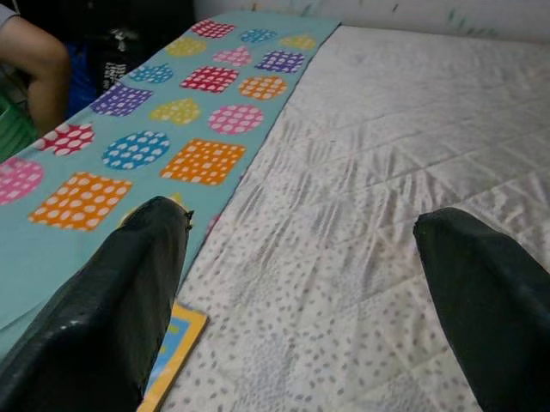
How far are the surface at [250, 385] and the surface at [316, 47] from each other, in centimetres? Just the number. 101.0
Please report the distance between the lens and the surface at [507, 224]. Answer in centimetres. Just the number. 55.9
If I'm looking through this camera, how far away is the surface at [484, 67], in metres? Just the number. 0.993
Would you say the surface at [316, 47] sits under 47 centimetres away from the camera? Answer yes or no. No.
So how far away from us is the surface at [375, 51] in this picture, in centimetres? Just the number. 108.9
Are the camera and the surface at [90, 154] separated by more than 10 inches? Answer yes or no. Yes.
